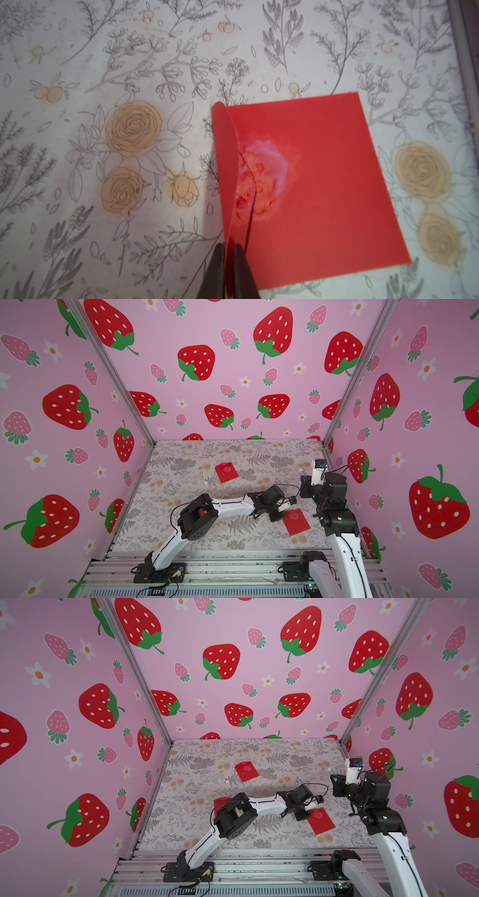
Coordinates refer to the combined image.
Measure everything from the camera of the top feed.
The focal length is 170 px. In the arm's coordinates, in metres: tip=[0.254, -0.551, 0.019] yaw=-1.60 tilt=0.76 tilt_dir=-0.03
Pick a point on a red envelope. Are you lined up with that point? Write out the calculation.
Red envelope: pixel (323, 193)
Where the gripper would land if lowered straight down: (233, 249)
Offset right in the image ≈ 0.058 m
Offset up in the image ≈ 0.029 m
Image right, in the arm's axes = (cos(yaw), sin(yaw)) = (cos(-1.60), sin(-1.60)) = (-0.029, -1.000)
Image up, in the arm's axes = (-sin(yaw), cos(yaw)) = (1.000, -0.029)
Move = offset right × image right + offset up × image up = 0.058 × (-0.029, -1.000) + 0.029 × (1.000, -0.029) = (0.027, -0.059) m
New position = tip + move = (0.254, -0.551) + (0.027, -0.059) = (0.281, -0.610) m
Length of the move = √(0.027² + (-0.059)²) = 0.065 m
Lined up (within 0.02 m)? 0.065 ≥ 0.02, so no
